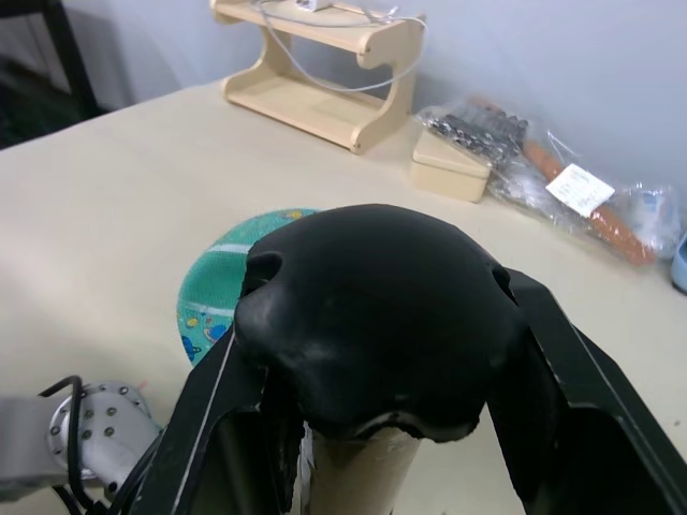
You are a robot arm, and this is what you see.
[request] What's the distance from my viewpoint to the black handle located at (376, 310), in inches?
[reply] 2.3 inches
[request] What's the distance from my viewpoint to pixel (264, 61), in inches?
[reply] 30.0 inches
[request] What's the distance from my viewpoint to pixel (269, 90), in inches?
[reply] 29.6 inches
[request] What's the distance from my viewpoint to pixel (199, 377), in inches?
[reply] 2.5 inches
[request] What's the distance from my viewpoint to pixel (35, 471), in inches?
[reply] 9.2 inches
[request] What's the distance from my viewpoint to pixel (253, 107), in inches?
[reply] 27.9 inches
